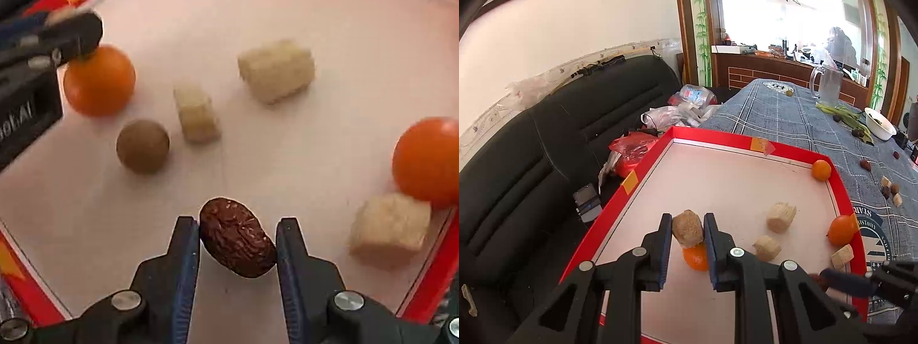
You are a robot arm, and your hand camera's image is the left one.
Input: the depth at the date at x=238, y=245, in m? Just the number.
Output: 0.111
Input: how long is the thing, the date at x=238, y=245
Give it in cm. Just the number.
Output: 2.9
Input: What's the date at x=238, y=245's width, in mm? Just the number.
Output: 19
